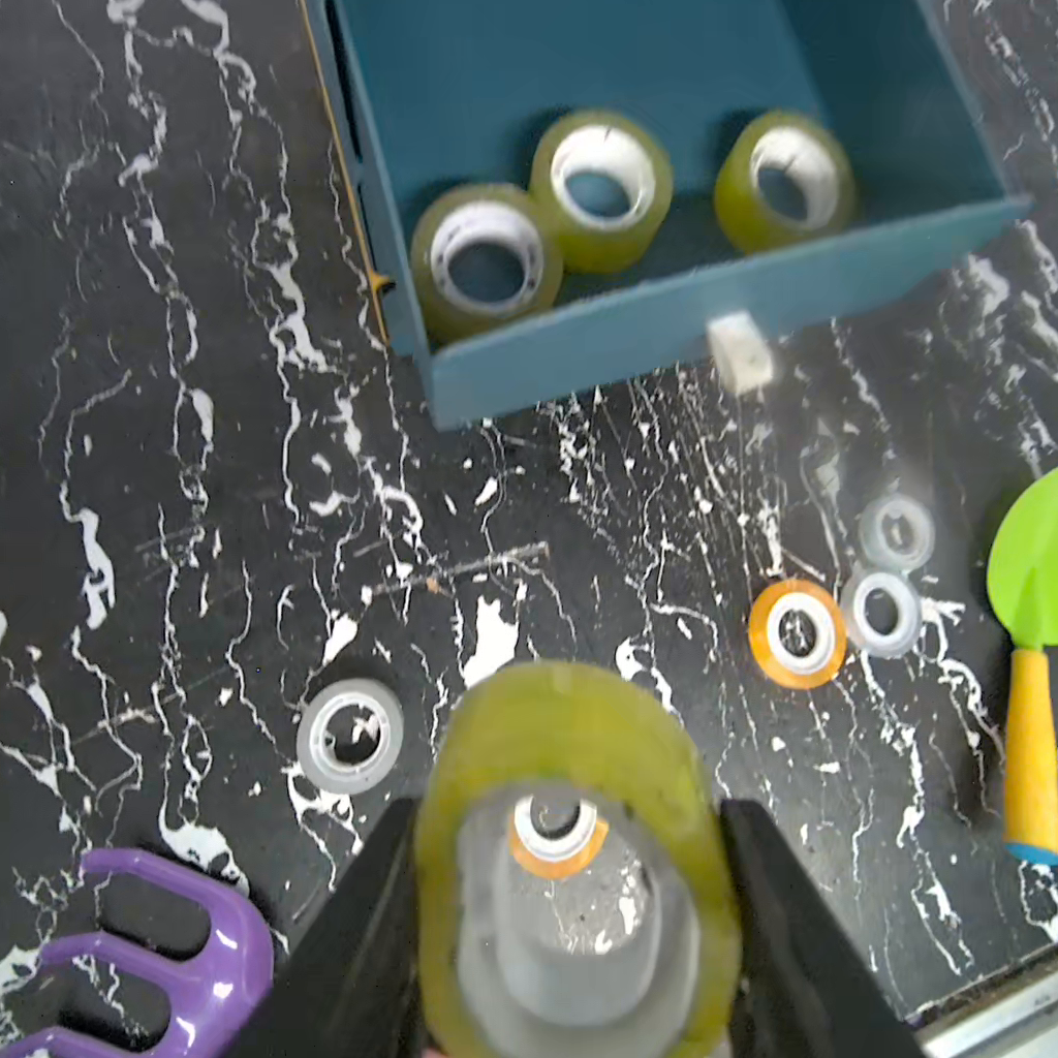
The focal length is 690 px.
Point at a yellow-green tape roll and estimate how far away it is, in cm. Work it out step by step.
Location: (553, 723)
Edge pixels: (415, 870), (727, 867)
Apparent size = sqrt((727 - 415)^2 + (870 - 867)^2) = 312 px
Actual size ≈ 3.6 cm
Depth = focal length * actual size / apparent size = 690 * 3.6 / 312 = 8.0 cm
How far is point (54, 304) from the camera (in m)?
0.353
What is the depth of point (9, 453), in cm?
33.2
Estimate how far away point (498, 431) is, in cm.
38.0
